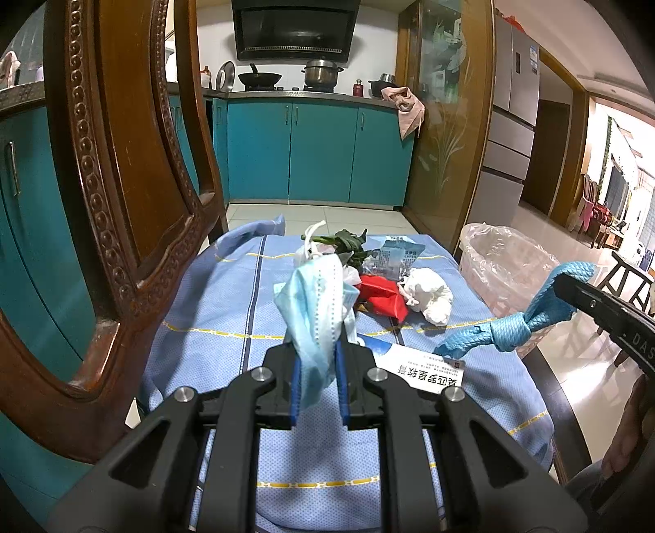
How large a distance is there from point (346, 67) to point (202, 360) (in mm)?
2182

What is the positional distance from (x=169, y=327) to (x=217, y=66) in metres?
2.151

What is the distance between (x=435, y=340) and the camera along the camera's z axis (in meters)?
0.255

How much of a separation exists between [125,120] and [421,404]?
266 mm

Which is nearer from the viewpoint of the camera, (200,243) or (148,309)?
(148,309)

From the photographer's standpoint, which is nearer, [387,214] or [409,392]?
[409,392]

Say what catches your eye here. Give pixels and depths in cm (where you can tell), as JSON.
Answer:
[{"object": "red wrapper", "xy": [383, 293], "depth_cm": 27.5}, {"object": "clear packet", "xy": [393, 256]}, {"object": "light blue face mask", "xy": [317, 303], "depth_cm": 10.0}, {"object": "card", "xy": [421, 369], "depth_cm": 20.1}, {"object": "blue tablecloth", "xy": [229, 312], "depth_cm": 28.4}]

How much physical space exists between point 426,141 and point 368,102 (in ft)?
1.468

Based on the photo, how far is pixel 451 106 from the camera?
1.039 meters

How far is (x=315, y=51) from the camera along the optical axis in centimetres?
142.4

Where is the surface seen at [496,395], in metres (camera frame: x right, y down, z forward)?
(0.183, 0.134, 0.183)

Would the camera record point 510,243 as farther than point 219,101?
No

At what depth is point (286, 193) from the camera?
5.486 ft

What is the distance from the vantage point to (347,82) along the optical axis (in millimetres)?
1637

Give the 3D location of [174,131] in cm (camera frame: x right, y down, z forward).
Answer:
(-16.4, -15.2, 22.5)

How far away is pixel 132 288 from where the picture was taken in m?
0.152

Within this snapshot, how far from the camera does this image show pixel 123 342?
0.129 metres

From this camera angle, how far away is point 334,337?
0.315 ft
